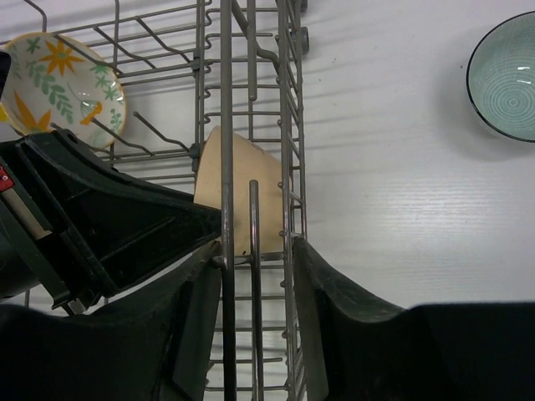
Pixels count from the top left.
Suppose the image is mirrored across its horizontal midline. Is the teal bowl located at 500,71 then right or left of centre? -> Right
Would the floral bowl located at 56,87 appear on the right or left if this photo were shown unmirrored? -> Left
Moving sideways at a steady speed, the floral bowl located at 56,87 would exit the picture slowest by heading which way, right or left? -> Right
